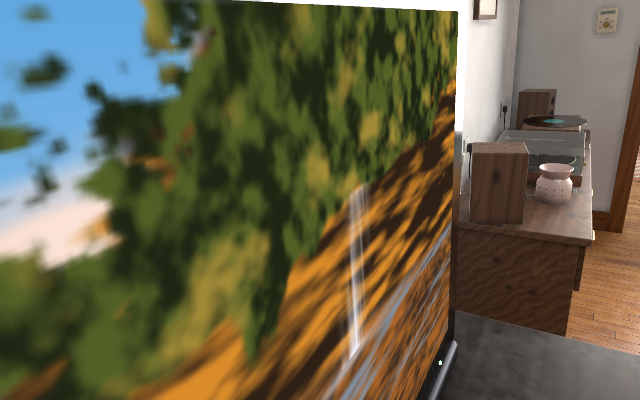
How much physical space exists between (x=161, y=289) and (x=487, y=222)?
1412 millimetres

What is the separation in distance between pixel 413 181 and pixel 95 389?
1.191 ft

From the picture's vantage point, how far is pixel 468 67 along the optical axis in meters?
1.644

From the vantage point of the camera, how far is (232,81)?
0.652ft

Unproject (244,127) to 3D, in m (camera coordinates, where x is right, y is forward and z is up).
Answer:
(-0.038, 0.210, 0.037)

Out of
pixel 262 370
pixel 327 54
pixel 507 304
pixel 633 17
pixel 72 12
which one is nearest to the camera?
pixel 72 12

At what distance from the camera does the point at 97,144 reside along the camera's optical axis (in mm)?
146

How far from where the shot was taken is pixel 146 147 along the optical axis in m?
0.163

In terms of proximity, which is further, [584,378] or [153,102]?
[584,378]

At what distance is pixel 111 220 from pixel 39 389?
0.197ft

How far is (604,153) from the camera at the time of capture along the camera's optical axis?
2687 mm

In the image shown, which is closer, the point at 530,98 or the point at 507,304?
the point at 507,304

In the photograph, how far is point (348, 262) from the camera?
1.098 ft

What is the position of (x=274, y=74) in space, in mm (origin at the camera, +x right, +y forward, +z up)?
(-25, 225, 68)

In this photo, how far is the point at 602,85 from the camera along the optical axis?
256.7cm

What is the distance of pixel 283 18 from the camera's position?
226 mm

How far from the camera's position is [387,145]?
377mm

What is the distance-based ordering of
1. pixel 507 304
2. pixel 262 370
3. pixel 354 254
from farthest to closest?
pixel 507 304, pixel 354 254, pixel 262 370

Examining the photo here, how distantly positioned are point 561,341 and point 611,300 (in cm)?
168.7

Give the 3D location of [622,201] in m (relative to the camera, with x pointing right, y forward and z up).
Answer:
(1.983, 2.712, -0.010)

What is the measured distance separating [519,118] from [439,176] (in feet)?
7.532

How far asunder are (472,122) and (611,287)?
128.6 cm

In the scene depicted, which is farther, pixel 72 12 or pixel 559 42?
pixel 559 42
